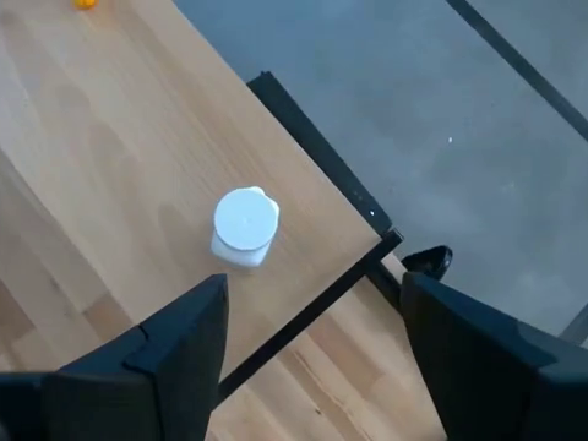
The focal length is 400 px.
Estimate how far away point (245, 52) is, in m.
1.473
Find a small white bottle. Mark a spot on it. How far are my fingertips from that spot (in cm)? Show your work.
Where the fingertips would meet: pixel (323, 289), depth: about 10.9 cm
Small white bottle: pixel (246, 210), depth: about 24.3 cm
Forward = object depth - fingertip depth = 24.3 - 10.9 = 13.4 cm
Right of the fingertips: about -3.4 cm
Down from the fingertips: about -2.6 cm
Distance = sqrt(forward^2 + right^2 + down^2) = sqrt(13.4^2 + (-3.4)^2 + (-2.6)^2) = 14.1 cm
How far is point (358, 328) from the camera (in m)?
0.464
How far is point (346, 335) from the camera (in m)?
0.461
